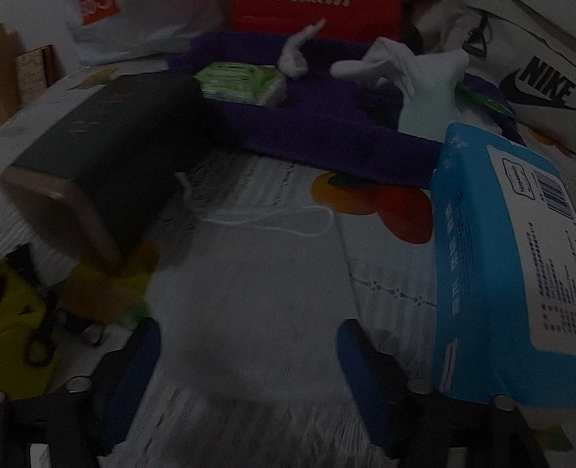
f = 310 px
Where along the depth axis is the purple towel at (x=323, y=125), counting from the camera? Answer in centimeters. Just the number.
18.7
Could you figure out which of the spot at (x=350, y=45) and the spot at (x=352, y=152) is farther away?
spot at (x=350, y=45)
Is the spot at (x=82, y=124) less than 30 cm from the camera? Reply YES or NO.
YES
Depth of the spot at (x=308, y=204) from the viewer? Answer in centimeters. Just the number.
19.0
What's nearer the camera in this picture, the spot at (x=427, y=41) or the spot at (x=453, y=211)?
spot at (x=453, y=211)
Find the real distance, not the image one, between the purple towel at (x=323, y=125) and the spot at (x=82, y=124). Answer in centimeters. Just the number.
14.4
